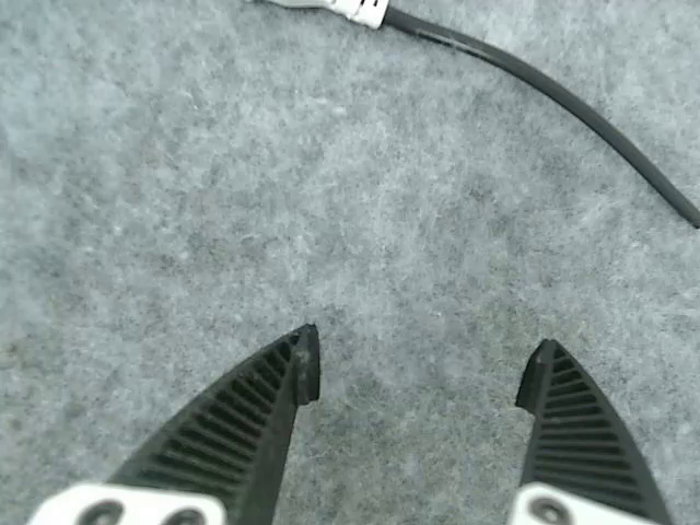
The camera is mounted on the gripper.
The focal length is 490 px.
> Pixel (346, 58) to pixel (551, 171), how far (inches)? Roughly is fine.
Approximately 3 inches
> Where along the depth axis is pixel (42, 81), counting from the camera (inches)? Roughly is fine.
Approximately 5 inches
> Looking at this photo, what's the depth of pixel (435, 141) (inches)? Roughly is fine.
Approximately 6 inches
